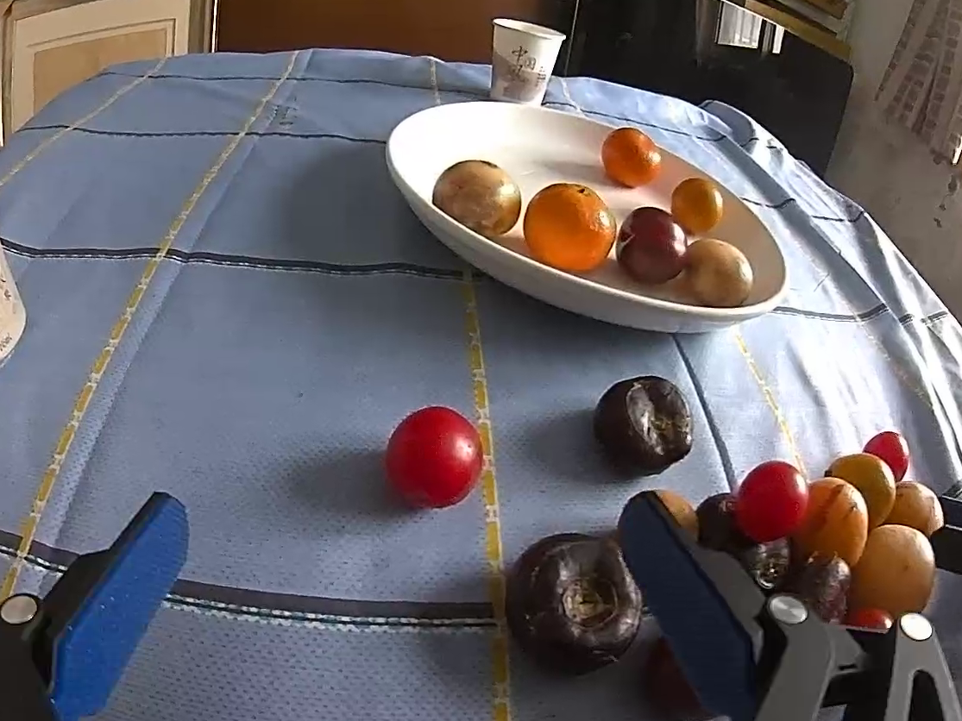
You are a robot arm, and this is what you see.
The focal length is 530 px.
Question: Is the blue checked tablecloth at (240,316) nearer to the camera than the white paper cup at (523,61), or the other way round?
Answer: The blue checked tablecloth.

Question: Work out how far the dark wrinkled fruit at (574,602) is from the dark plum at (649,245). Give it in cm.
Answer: 18.6 cm.

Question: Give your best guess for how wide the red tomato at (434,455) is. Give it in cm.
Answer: 3.1 cm.

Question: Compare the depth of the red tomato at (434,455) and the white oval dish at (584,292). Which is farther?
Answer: The white oval dish.

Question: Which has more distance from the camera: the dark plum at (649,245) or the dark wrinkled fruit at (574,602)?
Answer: The dark plum.

